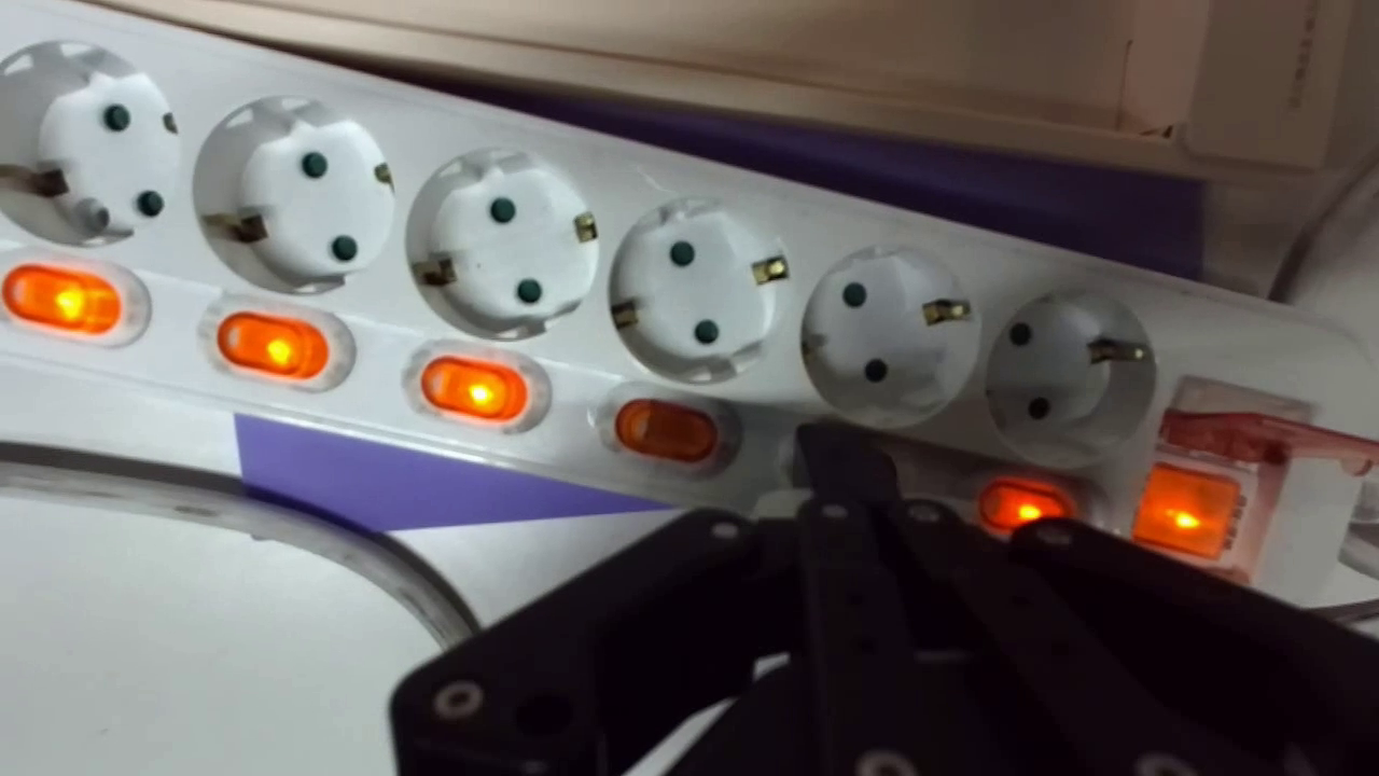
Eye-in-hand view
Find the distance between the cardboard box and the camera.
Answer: Roughly 181 mm.
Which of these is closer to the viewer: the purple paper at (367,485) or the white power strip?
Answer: The white power strip, I think.
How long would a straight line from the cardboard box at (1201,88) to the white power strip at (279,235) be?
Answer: Looks like 211 mm.
